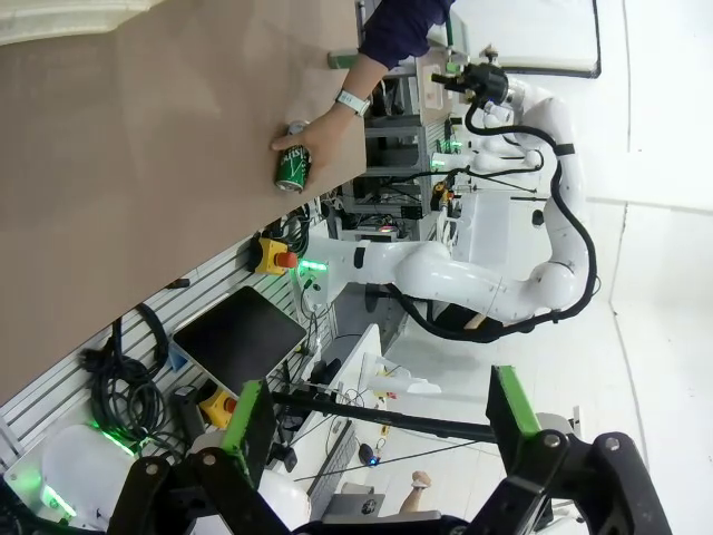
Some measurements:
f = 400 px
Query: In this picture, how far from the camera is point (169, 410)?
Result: 68.2 centimeters
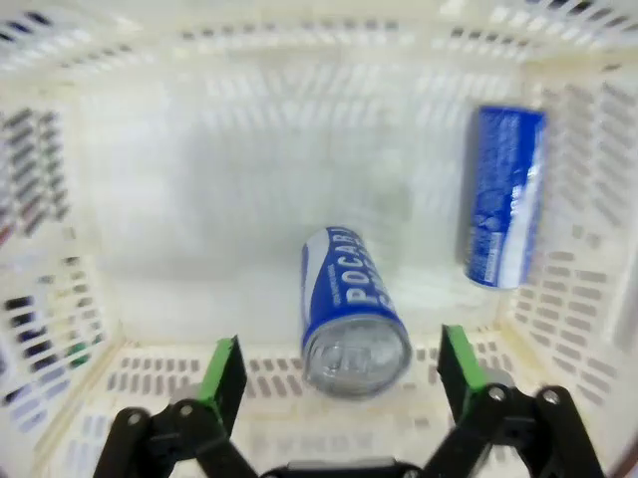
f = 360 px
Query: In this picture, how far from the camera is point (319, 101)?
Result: 23.9 centimeters
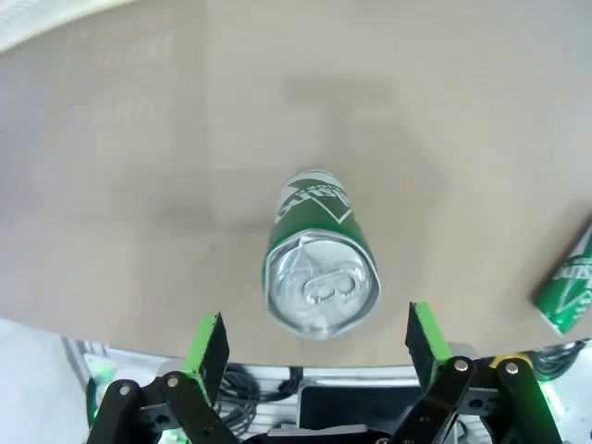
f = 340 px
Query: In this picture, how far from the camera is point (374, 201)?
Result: 26.2 centimeters
